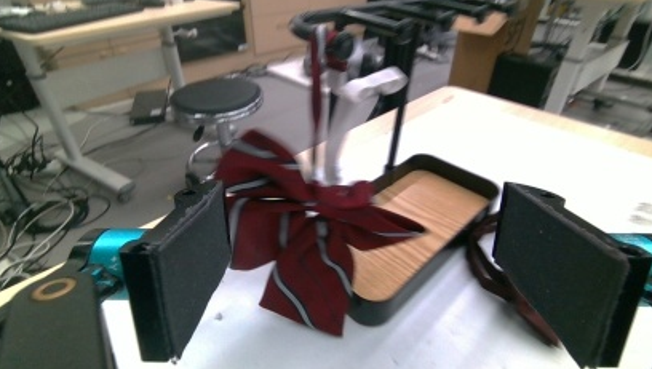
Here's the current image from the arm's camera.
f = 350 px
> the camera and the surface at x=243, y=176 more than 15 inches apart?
no
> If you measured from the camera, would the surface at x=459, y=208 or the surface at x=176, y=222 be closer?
surface at x=176, y=222
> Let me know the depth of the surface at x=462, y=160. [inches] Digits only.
17
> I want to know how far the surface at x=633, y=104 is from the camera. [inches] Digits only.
85
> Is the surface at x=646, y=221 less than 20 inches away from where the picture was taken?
yes
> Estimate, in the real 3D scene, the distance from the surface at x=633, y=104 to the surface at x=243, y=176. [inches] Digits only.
112
